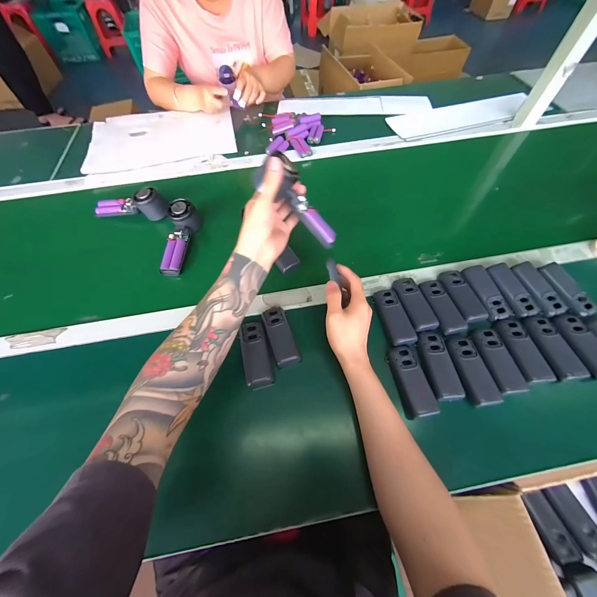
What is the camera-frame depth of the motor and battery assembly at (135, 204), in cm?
58.2
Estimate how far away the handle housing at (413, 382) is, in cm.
39.7
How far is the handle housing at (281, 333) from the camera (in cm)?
43.4
